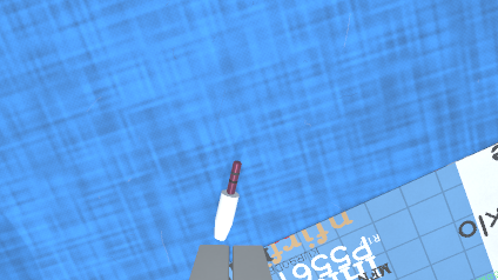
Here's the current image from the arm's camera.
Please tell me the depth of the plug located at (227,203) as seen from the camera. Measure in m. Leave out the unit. 0.184
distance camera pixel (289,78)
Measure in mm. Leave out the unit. 179
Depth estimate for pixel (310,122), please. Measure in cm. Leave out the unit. 18.5
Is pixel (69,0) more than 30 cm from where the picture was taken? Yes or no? no
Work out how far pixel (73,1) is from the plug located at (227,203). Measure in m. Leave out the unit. 0.095
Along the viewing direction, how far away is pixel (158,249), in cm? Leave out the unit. 19.6
